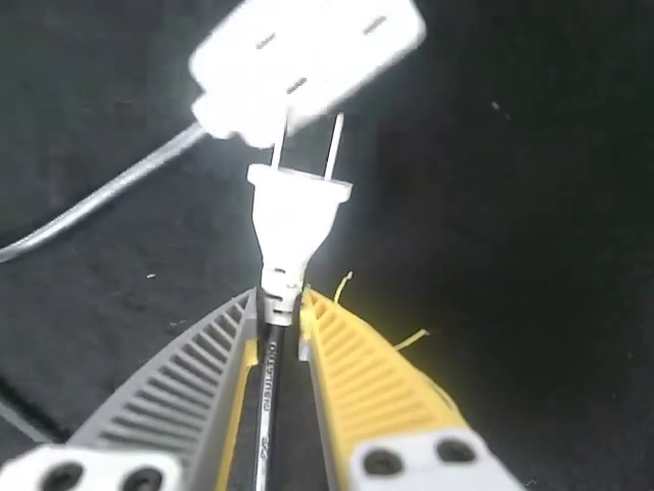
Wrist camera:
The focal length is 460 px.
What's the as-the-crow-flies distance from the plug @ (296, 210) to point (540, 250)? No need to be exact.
8 cm
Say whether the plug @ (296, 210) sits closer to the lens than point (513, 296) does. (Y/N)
Y
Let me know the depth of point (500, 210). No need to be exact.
14 cm
